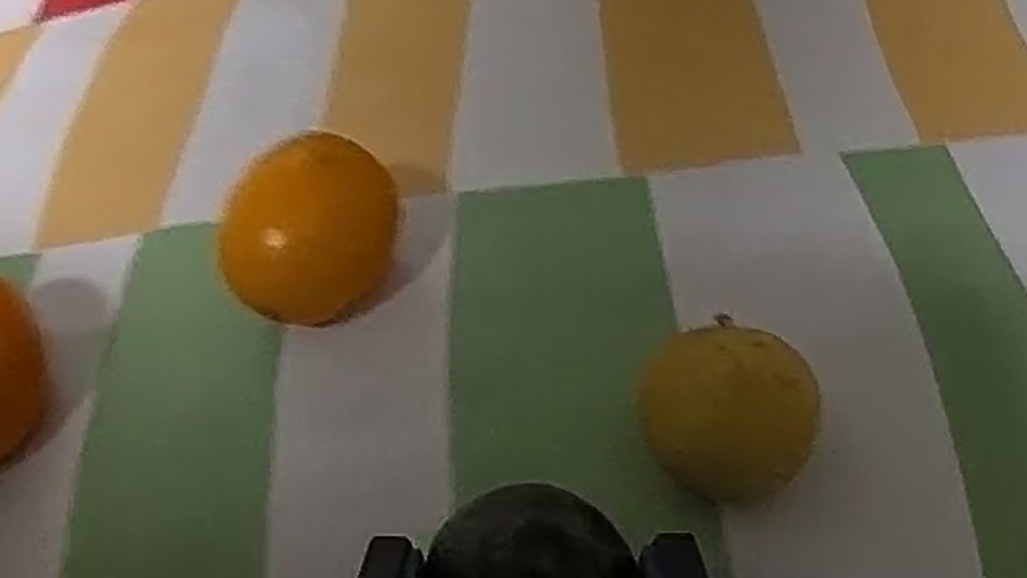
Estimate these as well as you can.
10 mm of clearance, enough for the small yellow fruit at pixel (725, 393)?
Nope.
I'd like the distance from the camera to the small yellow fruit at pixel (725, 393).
Looking through the camera, the small yellow fruit at pixel (725, 393) is about 134 mm away.
